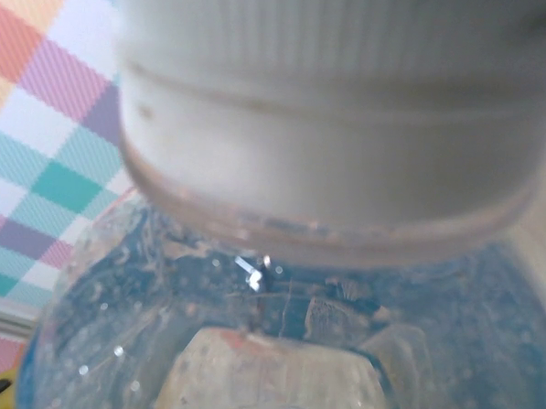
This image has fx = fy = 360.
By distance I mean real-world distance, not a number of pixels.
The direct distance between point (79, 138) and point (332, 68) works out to 40 centimetres.
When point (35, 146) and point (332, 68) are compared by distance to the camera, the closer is point (332, 68).
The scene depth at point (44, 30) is 43 centimetres.
